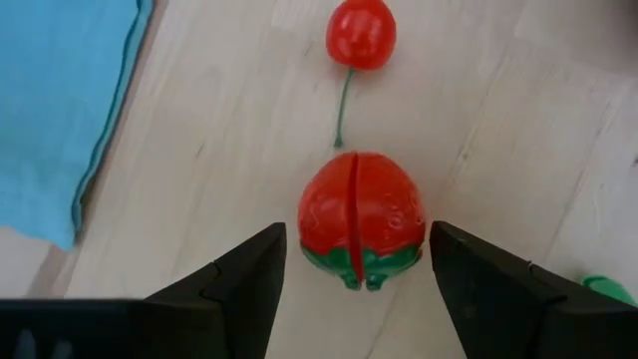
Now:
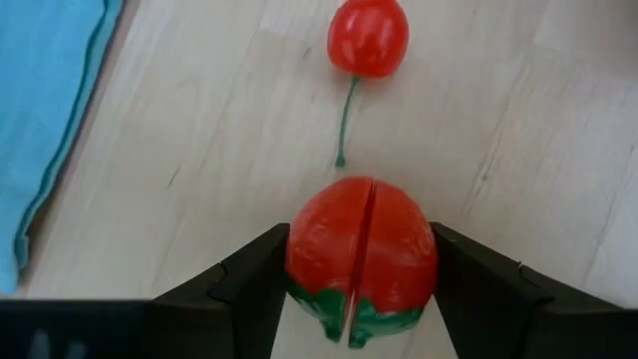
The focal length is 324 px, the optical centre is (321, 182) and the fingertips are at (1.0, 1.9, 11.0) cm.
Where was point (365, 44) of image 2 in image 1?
[358, 40]
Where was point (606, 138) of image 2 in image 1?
[575, 123]
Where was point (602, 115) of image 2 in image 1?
[573, 103]
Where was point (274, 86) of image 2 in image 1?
[283, 75]
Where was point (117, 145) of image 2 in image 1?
[150, 126]
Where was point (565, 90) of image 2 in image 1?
[540, 80]
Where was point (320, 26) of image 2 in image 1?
[321, 24]
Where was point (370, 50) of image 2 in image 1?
[362, 46]
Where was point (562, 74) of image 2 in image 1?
[539, 65]
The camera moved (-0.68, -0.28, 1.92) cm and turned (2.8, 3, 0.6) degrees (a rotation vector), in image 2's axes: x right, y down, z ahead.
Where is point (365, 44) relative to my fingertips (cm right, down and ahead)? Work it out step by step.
Same point in image 1: (358, 40)
Lens distortion: small
With the camera's turn undone = (358, 40) rotated by (-2.8, -3, -0.6) degrees = (339, 59)
Parallax in x = 339 - 365 = -26 px
Pixels from centre = 339 - 321 = 18 px
Depth = (focal length * move right - pixels from centre * move ahead) / parallax = (324 * (-0.68) - 18 * 1.92) / (-26) = (-220.32 - 34.56) / (-26) = -254.88 / (-26) = 9.8 cm
Right of the camera = (x - centre x) * depth / focal length = (365 - 321) * 9.8 / 324 = 1.3 cm
Down from the camera = (y - centre y) * depth / focal length = (44 - 182) * 9.8 / 324 = -4.2 cm
From the fingertips = (right, down, depth) - fingertips = (1.3, -4.2, 9.8) - (1.0, 1.9, 11.0) = (0.3, -6.1, -1.2) cm
Would closing now pinch that exact spot? no
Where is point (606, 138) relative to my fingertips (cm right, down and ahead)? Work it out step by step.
Same point in image 1: (575, 123)
Lens distortion: small
With the camera's turn undone = (575, 123) rotated by (-2.8, -3, -0.6) degrees = (546, 139)
Parallax in x = 546 - 606 = -60 px
Pixels from centre = 546 - 321 = 225 px
Depth = (focal length * move right - pixels from centre * move ahead) / parallax = (324 * (-0.68) - 225 * 1.92) / (-60) = (-220.32 - 432) / (-60) = -652.32 / (-60) = 10.9 cm
Right of the camera = (x - centre x) * depth / focal length = (606 - 321) * 10.9 / 324 = 9.6 cm
Down from the camera = (y - centre y) * depth / focal length = (138 - 182) * 10.9 / 324 = -1.5 cm
From the fingertips = (right, down, depth) - fingertips = (9.6, -1.5, 10.9) - (1.0, 1.9, 11.0) = (8.6, -3.4, -0.1) cm
Would closing now pinch that exact spot? no
